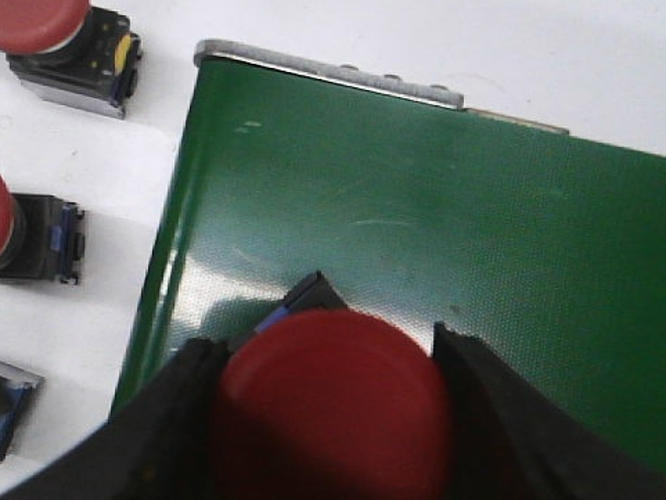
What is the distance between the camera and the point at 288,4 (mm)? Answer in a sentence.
The range from the camera to the point at 288,4 is 272 mm.

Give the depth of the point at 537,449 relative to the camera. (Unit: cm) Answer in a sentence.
The point at 537,449 sits 8.3 cm from the camera.

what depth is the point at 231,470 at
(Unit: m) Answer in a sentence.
The estimated depth of the point at 231,470 from the camera is 0.105 m.

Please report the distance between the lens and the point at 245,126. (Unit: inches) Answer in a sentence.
The point at 245,126 is at a depth of 7.7 in.

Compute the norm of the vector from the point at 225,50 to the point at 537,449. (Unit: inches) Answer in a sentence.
The actual distance between the point at 225,50 and the point at 537,449 is close to 5.9 in.

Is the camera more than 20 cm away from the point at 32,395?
Yes.

